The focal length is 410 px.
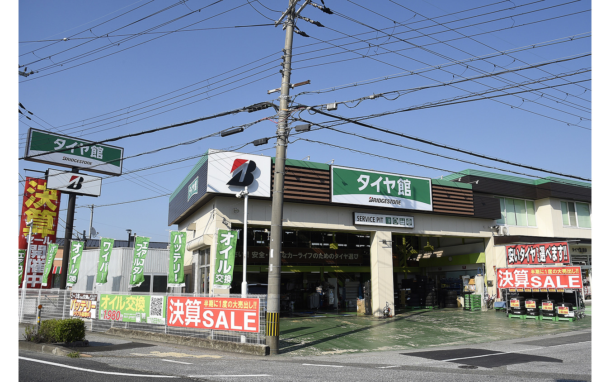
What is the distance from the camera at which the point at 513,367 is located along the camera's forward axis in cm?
971

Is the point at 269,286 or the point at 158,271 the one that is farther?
the point at 158,271

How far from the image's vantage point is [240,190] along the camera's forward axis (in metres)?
19.5

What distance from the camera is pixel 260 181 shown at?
65.5 ft

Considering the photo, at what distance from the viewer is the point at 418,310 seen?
26.5m

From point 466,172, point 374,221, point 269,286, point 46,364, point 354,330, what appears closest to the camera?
point 46,364

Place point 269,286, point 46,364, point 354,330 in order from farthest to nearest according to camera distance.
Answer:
point 354,330, point 269,286, point 46,364

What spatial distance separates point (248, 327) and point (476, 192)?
65.2 ft

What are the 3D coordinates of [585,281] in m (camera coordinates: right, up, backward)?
(20.15, -6.47, -29.44)

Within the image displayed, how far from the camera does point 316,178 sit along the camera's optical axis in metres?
21.6

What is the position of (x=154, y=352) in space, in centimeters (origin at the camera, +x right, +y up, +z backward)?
(-458, -493, -1252)

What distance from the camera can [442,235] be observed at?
2523 cm

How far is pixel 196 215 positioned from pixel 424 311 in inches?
601

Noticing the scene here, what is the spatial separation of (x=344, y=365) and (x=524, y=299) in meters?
15.7

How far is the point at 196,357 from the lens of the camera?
11828mm

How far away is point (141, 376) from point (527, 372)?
8320mm

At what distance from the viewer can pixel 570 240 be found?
29.7 meters

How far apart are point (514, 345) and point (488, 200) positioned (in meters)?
15.1

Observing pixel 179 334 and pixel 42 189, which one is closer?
pixel 179 334

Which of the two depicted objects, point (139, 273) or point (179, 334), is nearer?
point (179, 334)

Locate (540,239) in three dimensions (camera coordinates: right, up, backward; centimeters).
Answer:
(1598, -326, -2783)

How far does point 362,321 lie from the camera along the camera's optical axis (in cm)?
2052

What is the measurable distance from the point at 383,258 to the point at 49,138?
20941 mm
